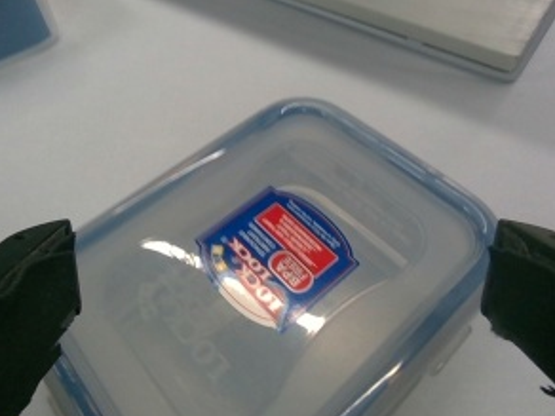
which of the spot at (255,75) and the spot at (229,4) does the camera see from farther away spot at (229,4)
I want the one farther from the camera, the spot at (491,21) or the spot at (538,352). spot at (491,21)
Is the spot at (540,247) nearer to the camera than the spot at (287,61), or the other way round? spot at (540,247)
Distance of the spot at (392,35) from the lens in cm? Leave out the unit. 26
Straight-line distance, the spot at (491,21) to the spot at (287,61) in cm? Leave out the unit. 12
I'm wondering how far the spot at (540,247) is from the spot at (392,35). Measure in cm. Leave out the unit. 21
